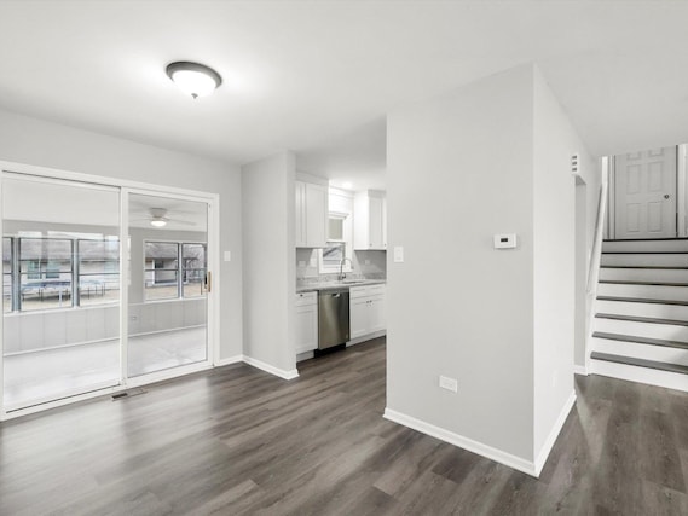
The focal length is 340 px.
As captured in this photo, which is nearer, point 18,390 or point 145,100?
point 145,100

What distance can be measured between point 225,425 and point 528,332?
2384 mm

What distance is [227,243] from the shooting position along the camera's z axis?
4.38m

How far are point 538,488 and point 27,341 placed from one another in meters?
5.54

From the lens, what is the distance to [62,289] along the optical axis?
3.64m

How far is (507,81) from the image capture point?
2.26 m

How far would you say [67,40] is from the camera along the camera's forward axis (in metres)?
1.90

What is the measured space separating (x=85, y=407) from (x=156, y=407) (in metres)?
0.65

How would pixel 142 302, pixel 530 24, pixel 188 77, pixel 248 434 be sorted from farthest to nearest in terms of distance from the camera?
pixel 142 302 > pixel 248 434 > pixel 188 77 > pixel 530 24

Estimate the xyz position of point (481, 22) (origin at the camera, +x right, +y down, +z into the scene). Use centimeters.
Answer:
(71, -122, 179)

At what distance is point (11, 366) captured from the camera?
12.6ft

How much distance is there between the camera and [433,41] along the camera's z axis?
1.95 m

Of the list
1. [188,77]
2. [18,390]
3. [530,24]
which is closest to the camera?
[530,24]

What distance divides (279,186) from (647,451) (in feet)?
12.8

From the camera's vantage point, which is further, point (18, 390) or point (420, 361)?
point (18, 390)

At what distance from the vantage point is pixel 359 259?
6.50 metres

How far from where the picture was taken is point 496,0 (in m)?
1.64

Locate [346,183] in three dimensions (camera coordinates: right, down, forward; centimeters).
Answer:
(4, -122, 556)

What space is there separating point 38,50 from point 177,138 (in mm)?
1511

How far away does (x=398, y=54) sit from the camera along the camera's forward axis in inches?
82.0

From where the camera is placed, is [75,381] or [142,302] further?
[142,302]

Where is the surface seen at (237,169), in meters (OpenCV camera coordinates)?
(-1.41, -1.17, 4.50)

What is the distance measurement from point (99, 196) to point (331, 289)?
2932 millimetres
